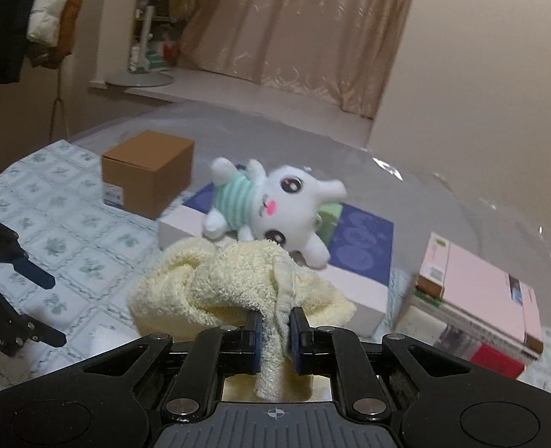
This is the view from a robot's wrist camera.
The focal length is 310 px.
Query: At what distance from the camera does pixel x=326, y=70 appear? A rough figure will do.
Result: 1.8 m.
Query: how far away is pixel x=326, y=70 from pixel x=139, y=21
A rough figure will do.
Result: 1.2 m.
Query: am i right that pixel x=139, y=21 is further from camera than pixel x=277, y=158
Return a boolean.
Result: True
Query: Relative to the camera, is pixel x=296, y=59 farther off than pixel x=279, y=281? Return a boolean.
Result: True
Query: depth of pixel x=401, y=3
A rough figure will do.
Result: 1.4 m.
Query: How far does pixel x=322, y=53 lie from the point of view of this shot? A rough figure will do.
Result: 1.7 m.
